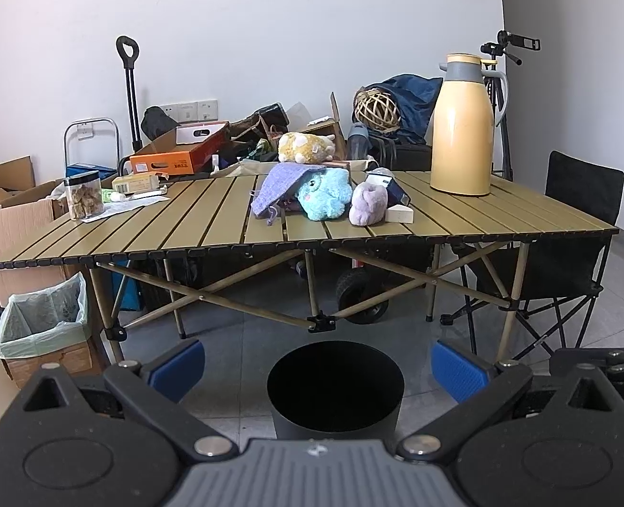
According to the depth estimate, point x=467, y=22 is 135 cm from the camera.
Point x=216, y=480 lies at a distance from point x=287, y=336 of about 108 cm.
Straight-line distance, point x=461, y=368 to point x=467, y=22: 185 cm.
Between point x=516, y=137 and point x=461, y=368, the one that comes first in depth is point x=461, y=368.
